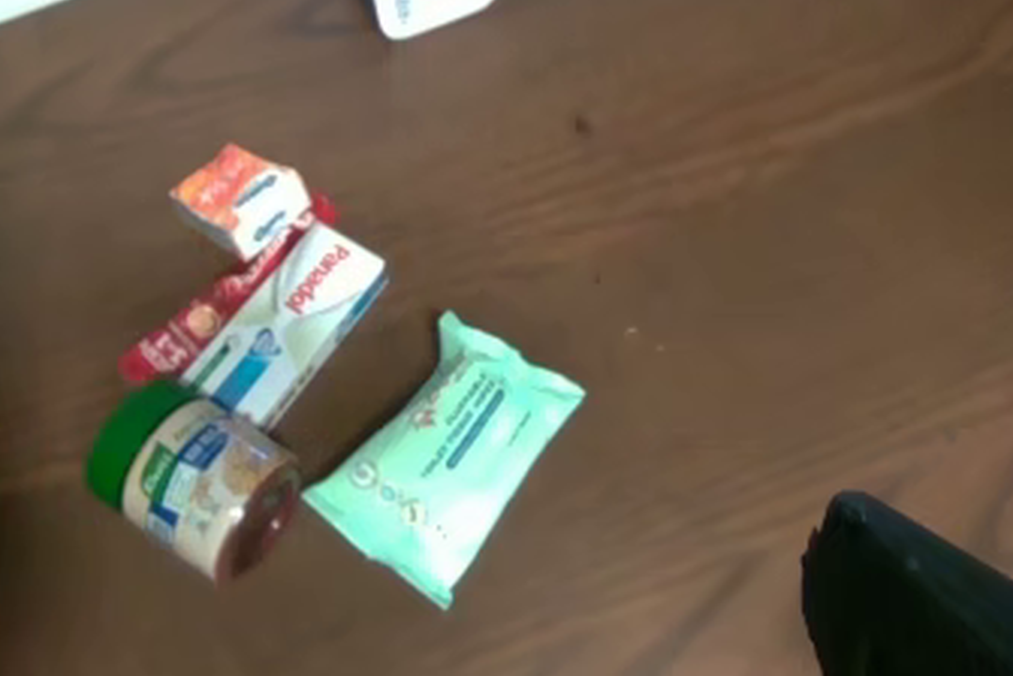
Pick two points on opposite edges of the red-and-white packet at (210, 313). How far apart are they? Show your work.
Actual span ~ 15.3 cm
Endpoints: (128, 383), (334, 211)
Apparent span = sqrt((334 - 128)**2 + (383 - 211)**2) = 268 px
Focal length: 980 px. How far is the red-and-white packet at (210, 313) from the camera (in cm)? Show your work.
Distance from the camera = focal length * actual span / apparent span = 980 * 15.3 / 268 = 55.9 cm
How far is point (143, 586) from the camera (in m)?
0.487
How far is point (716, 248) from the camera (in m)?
0.563
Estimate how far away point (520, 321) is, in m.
0.548
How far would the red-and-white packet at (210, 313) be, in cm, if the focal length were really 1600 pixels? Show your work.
Distance from the camera = focal length * actual span / apparent span = 1600 * 15.3 / 268 = 91.3 cm
